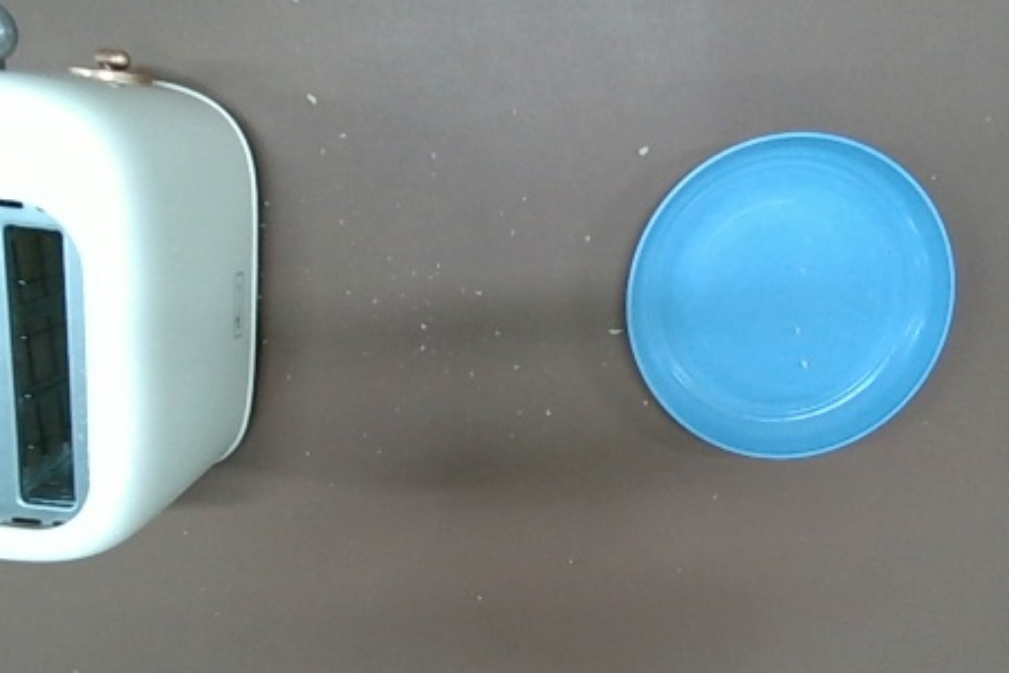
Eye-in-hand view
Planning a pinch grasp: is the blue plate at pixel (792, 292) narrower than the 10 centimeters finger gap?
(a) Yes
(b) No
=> (b) No
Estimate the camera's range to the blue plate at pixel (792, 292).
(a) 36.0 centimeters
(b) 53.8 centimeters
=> (b) 53.8 centimeters
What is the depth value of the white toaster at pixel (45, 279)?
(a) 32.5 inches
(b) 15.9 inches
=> (b) 15.9 inches
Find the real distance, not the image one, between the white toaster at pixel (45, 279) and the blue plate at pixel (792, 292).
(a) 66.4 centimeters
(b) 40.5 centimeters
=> (b) 40.5 centimeters
